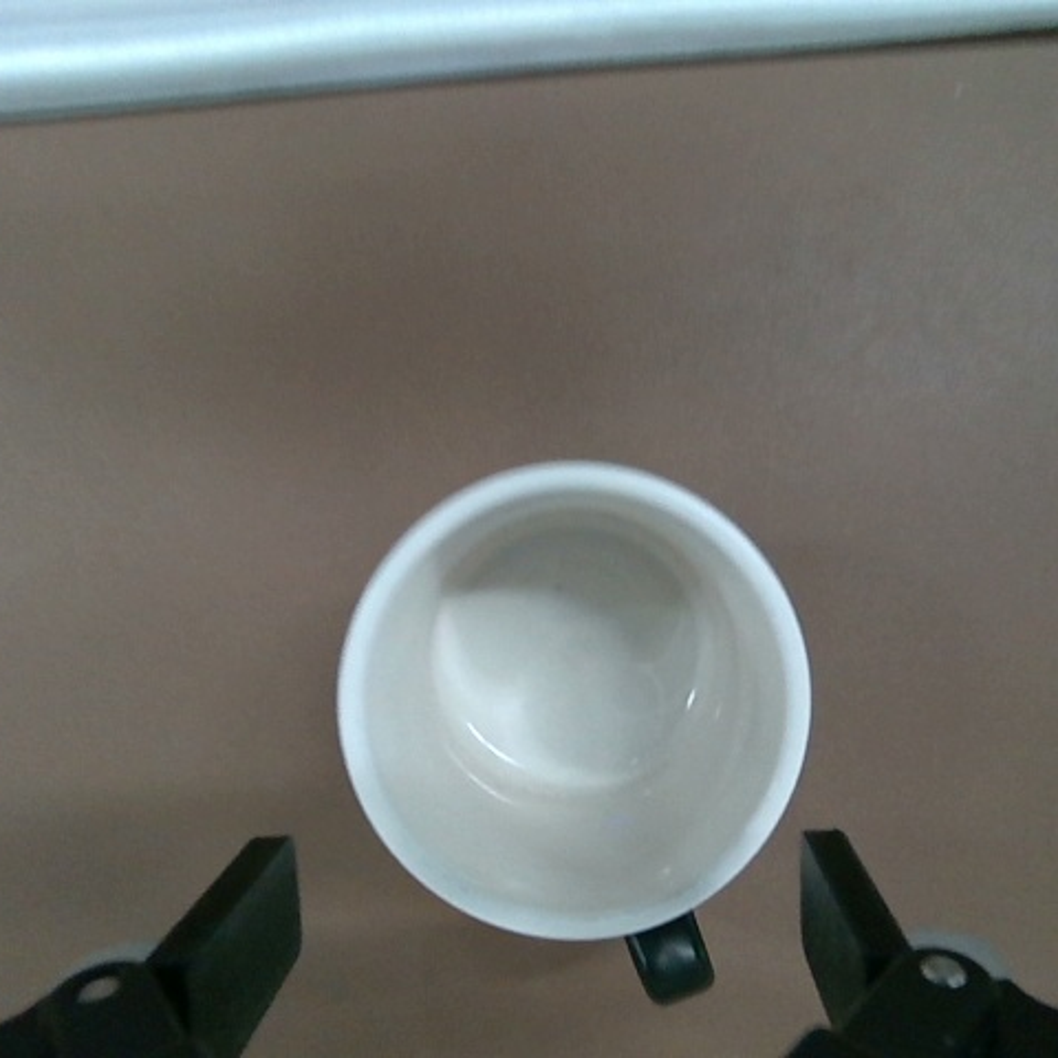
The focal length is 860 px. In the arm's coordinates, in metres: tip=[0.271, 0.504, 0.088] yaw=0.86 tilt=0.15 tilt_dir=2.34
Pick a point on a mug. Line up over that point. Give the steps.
Mug: pixel (574, 699)
Going straight down, the gripper lands at: (563, 745)
Gap right in the picture ≈ 0.003 m
Gap up in the picture ≈ 0.013 m
Picture right, in the arm's axes = (cos(yaw), sin(yaw)) = (cos(0.86), sin(0.86)) = (0.652, 0.758)
Picture up, in the arm's axes = (-sin(yaw), cos(yaw)) = (-0.758, 0.652)
Move = gap right * picture right + gap up * picture up = 0.003 * (0.652, 0.758) + 0.013 * (-0.758, 0.652) = (-0.008, 0.011) m
Goal = tip + move = (0.271, 0.504) + (-0.008, 0.011) = (0.263, 0.515) m
Distance to move = sqrt((-0.008)^2 + 0.011^2) = 0.014 m
Lined up before moving (within 0.02 m)? 0.014 < 0.02, so yes
